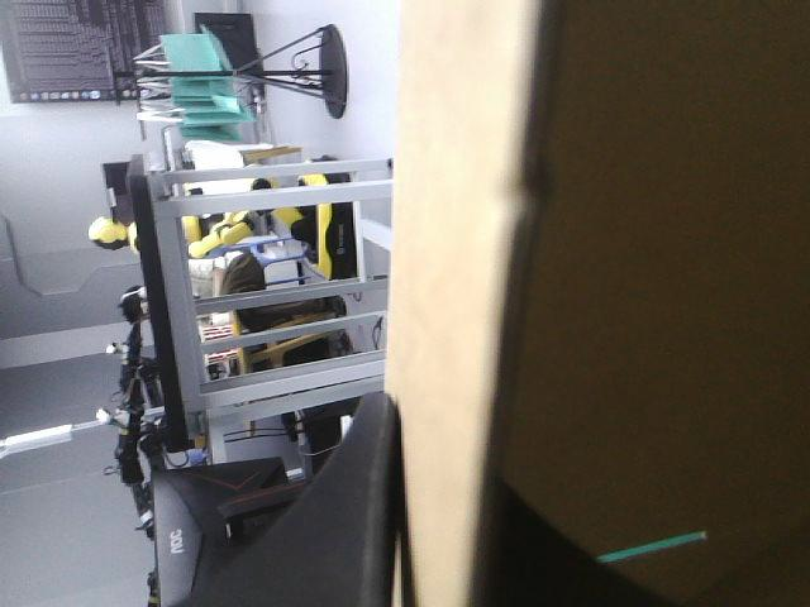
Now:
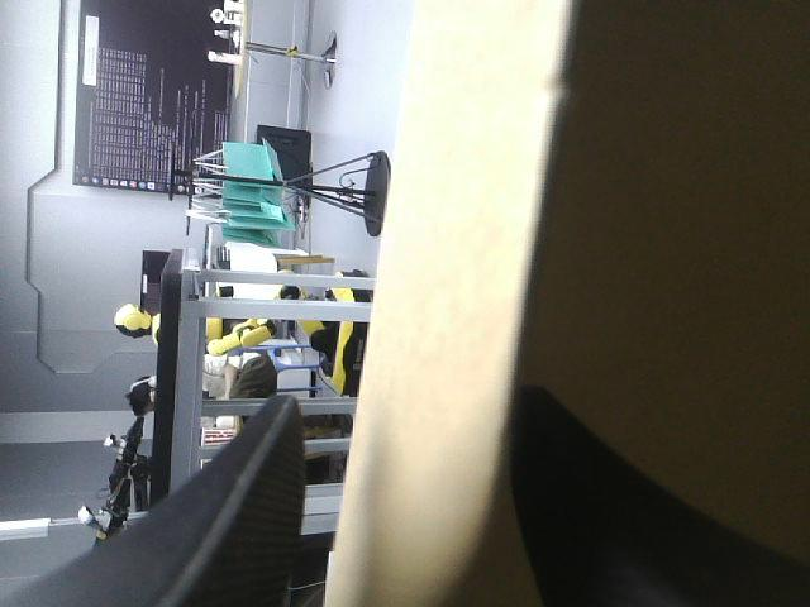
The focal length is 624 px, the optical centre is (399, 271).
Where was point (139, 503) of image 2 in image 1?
[153, 401]
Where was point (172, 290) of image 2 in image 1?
[141, 192]
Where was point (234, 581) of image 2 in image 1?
on the gripper
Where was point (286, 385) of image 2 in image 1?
[274, 278]
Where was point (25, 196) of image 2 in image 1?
out of view
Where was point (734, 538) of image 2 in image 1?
on the gripper
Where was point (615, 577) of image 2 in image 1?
on the gripper
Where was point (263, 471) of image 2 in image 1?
on the gripper
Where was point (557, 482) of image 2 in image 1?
on the gripper
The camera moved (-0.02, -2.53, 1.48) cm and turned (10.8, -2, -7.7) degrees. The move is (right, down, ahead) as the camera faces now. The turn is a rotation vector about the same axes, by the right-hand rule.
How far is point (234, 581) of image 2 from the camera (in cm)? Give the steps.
Match in image 1: it moves with the camera, so can't triangulate
Depth ~ 7.7 cm
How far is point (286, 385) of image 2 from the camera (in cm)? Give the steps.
Match in image 1: (274, 278)
Lens distortion: small
Corrected for the turn = (274, 278) rotated by (-10.8, 2, 7.7) degrees = (287, 381)
Shift in y = 381 - 385 = -4 px, too small to triangulate
Depth ~ 458.7 cm
